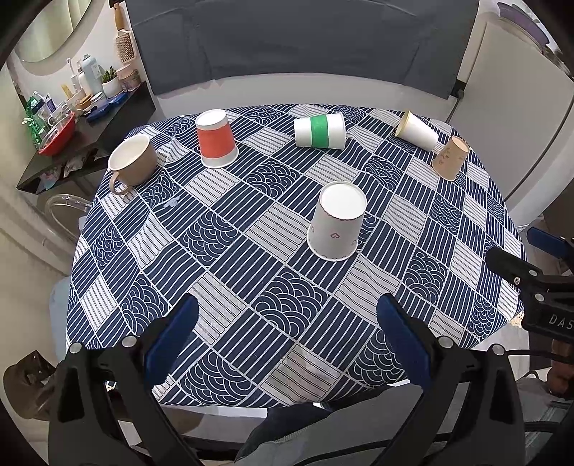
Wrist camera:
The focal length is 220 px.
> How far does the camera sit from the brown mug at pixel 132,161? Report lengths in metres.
0.305 metres.
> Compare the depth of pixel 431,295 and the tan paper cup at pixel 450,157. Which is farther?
The tan paper cup at pixel 450,157.
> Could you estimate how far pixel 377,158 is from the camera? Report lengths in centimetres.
40.4 centimetres.
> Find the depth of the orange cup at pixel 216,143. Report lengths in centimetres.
34.0 centimetres.
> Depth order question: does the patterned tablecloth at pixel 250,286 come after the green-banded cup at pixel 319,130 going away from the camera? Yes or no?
No.
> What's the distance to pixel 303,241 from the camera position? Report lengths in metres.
0.313 metres.
